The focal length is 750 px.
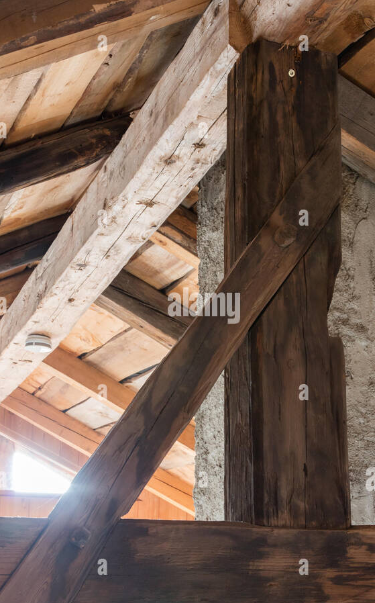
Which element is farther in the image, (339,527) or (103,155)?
(103,155)

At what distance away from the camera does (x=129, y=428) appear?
1337mm

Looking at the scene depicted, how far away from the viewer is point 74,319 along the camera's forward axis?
3.42 m

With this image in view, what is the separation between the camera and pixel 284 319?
147 centimetres

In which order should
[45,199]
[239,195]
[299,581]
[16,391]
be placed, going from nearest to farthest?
1. [299,581]
2. [239,195]
3. [45,199]
4. [16,391]

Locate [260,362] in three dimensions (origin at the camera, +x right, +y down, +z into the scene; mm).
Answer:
(140, 118, 1438)

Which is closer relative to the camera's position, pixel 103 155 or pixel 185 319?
pixel 103 155

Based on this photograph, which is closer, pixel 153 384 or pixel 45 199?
pixel 153 384

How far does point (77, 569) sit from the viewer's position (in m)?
1.22

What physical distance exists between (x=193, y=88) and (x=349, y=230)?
72 centimetres

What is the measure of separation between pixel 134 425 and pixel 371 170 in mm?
1370

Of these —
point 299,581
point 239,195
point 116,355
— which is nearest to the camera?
point 299,581

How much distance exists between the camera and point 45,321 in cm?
341

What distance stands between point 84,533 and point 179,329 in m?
2.78

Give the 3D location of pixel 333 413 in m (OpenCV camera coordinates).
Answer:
(0.28, 0.22, 1.45)

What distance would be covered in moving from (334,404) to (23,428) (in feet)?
17.2

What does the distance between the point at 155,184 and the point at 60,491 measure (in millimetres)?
4737

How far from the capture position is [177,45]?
2.44 meters

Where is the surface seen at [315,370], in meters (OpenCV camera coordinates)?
(0.25, 0.14, 1.47)

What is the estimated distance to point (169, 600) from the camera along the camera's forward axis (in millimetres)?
1240

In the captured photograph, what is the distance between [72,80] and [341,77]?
0.82 m

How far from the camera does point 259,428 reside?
140 cm

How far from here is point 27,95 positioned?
92.0 inches
